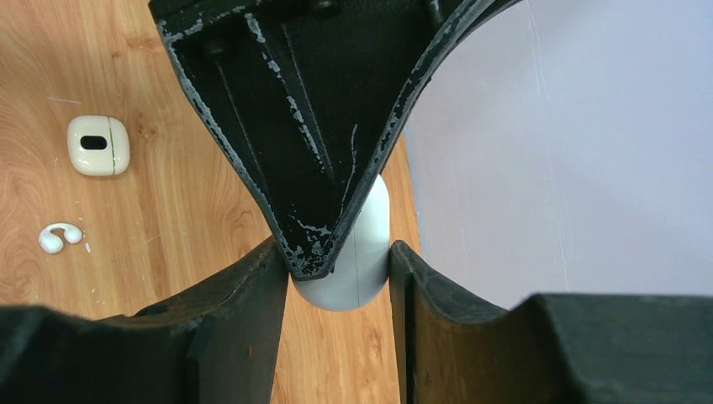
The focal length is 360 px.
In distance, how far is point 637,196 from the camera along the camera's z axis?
17.27 inches

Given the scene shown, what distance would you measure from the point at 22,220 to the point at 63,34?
16.9cm

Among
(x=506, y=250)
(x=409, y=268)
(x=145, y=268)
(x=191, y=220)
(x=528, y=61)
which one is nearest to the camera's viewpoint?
(x=409, y=268)

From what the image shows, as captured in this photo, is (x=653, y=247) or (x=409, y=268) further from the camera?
(x=653, y=247)

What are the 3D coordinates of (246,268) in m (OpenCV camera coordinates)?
(-0.032, 0.020, 0.108)

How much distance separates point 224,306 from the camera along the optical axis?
0.079 m

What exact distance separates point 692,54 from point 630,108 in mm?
72

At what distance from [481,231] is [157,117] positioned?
0.482m

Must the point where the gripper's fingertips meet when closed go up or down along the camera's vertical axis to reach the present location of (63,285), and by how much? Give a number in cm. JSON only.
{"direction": "down", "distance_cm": 5.5}

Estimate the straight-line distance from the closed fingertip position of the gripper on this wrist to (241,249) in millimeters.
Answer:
302

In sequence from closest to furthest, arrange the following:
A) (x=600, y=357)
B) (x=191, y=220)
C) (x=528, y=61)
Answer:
1. (x=600, y=357)
2. (x=191, y=220)
3. (x=528, y=61)

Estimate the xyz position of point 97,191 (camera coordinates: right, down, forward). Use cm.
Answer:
(-23.5, -0.8, 32.8)

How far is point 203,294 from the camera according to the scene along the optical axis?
0.088 meters

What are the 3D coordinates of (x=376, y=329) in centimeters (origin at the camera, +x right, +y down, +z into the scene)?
(3.7, 20.3, 56.5)

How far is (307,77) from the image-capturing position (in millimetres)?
92

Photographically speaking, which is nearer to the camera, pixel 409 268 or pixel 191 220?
pixel 409 268

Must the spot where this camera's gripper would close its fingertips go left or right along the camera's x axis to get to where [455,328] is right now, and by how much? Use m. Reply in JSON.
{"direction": "right", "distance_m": 0.021}

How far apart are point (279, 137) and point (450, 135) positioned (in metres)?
0.544

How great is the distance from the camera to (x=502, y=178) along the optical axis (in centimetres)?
55.1

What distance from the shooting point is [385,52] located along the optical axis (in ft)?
0.284

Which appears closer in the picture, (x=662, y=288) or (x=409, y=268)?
(x=409, y=268)

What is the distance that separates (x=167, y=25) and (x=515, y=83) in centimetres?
53.6

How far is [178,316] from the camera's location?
0.071m

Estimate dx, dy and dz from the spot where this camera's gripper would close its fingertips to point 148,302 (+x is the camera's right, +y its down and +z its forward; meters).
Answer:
(-0.193, 0.082, 0.200)

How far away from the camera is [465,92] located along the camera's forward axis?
0.575 metres

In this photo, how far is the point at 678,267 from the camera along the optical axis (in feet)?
1.376

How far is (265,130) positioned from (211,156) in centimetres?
33.8
